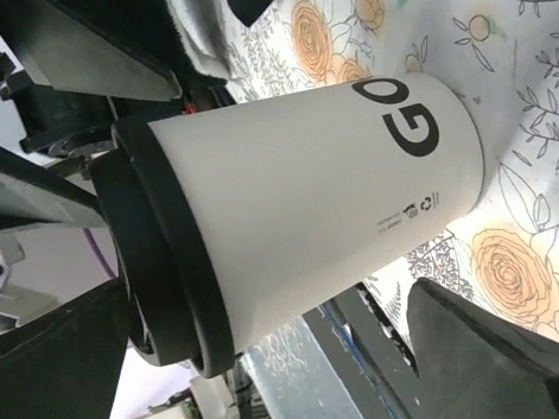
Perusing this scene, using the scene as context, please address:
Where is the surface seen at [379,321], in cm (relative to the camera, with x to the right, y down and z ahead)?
(6.0, 6.7, 30.8)

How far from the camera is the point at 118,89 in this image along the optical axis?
0.207 m

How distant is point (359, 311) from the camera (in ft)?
1.082

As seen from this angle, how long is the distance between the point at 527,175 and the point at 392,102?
0.161 ft

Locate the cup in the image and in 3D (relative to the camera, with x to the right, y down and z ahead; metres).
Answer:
[310, 204], at (0.008, -0.001, 0.140)

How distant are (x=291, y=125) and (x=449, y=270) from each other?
0.113m

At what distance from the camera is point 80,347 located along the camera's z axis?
0.108 meters

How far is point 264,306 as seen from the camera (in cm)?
13.7

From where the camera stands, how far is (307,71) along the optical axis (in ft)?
0.902

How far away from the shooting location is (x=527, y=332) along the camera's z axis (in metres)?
0.099

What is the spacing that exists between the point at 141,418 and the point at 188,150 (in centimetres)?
110.8

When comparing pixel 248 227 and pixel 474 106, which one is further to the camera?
pixel 474 106

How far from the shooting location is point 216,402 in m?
1.046

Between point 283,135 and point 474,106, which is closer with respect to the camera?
point 283,135

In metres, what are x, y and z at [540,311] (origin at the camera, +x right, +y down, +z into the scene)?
(0.092, 0.036, 0.181)

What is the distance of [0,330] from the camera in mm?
725

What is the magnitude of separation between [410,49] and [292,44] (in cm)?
10.0

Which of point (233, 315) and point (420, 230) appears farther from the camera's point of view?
point (420, 230)
